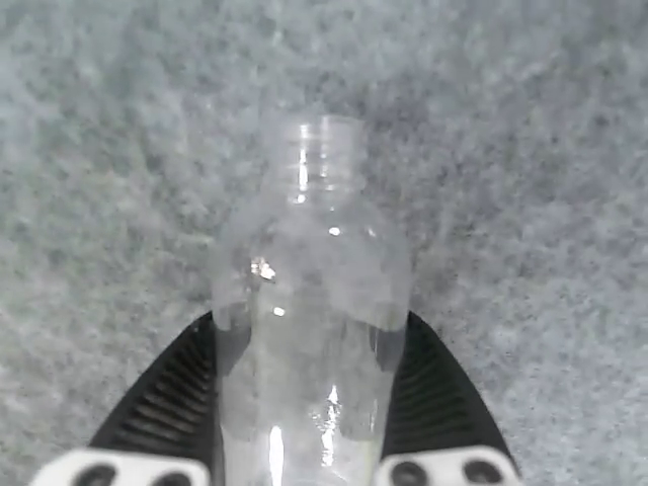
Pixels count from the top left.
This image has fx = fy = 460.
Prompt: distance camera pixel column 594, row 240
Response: approx. 12.3 cm

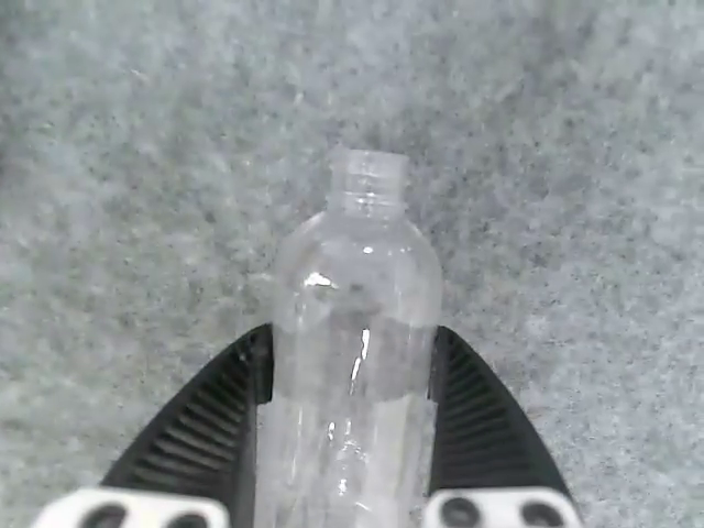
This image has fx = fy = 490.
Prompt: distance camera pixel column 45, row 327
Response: approx. 14.0 cm

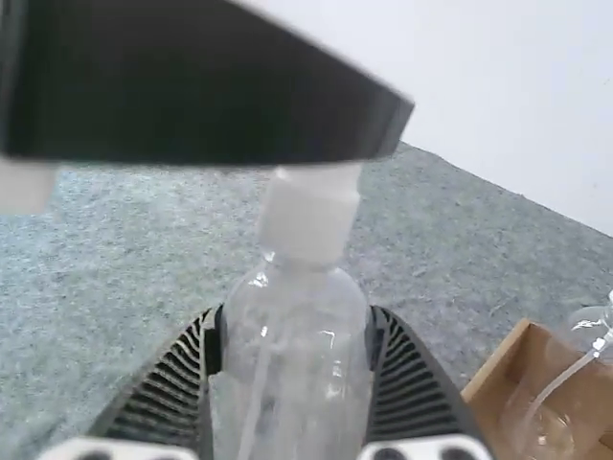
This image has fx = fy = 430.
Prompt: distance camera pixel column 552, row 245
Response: approx. 35.1 cm

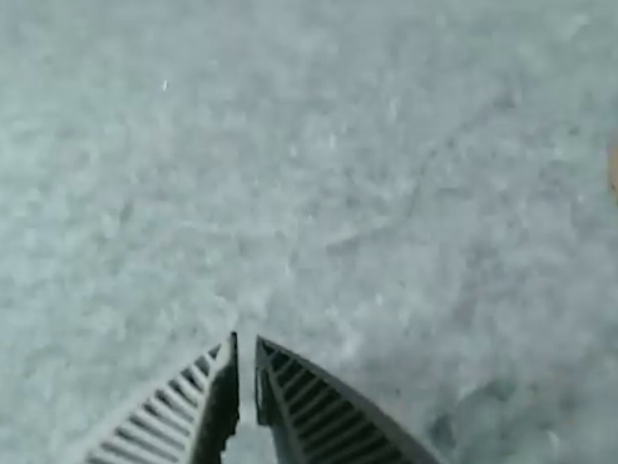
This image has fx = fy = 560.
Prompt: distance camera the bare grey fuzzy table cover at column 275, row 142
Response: approx. 25.1 cm

